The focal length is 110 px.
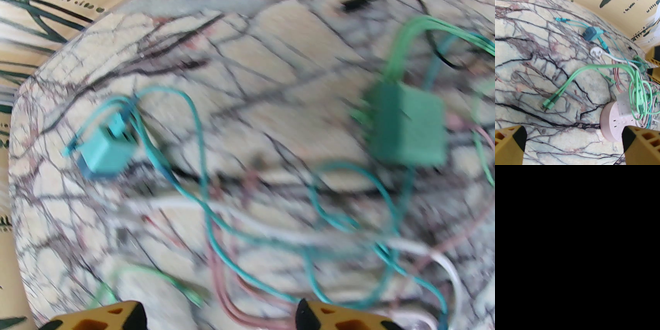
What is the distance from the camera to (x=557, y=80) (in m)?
0.214

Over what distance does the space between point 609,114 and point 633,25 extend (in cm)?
48.4

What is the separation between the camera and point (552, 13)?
281 mm

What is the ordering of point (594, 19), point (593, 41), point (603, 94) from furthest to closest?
point (594, 19) → point (593, 41) → point (603, 94)

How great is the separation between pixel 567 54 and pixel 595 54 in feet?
0.256

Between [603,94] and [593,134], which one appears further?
[603,94]

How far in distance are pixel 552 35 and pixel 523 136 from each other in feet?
0.759

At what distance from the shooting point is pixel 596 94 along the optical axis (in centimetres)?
24.9

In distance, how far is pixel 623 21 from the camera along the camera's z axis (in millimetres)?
449

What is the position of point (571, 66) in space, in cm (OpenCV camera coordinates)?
(-1.3, -3.6, 24.3)

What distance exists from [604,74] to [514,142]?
260mm

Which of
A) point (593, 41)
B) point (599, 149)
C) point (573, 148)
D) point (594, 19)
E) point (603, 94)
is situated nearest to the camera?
point (573, 148)

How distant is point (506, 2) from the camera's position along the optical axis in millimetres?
210

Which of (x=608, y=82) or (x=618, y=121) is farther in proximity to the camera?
(x=608, y=82)

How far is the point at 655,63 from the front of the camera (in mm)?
210

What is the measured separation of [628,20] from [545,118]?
541 millimetres

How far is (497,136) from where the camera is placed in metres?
0.063

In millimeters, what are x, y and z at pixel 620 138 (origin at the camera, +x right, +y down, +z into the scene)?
(91, 119, 202)

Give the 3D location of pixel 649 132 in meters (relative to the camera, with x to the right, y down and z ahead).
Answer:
(0.060, 0.042, 0.070)

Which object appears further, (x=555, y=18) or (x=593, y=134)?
(x=555, y=18)

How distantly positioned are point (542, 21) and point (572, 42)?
0.333 ft

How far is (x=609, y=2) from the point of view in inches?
14.72

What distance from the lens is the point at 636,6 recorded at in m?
0.356
